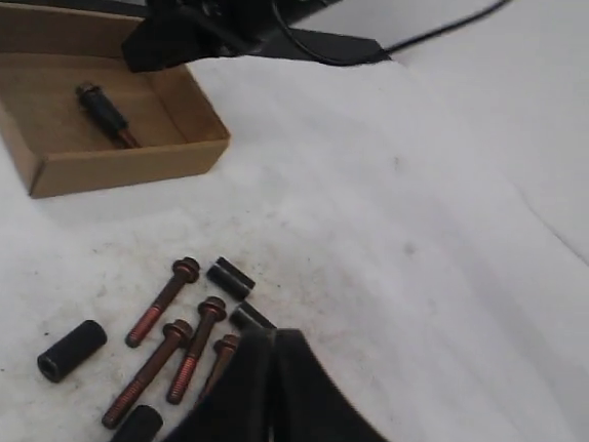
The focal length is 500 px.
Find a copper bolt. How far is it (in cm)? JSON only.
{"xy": [213, 308], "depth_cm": 33.8}
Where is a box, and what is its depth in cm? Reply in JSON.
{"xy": [31, 53], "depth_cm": 42.4}
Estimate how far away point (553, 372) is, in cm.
50.4
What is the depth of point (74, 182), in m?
0.348
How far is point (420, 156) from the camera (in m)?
0.668
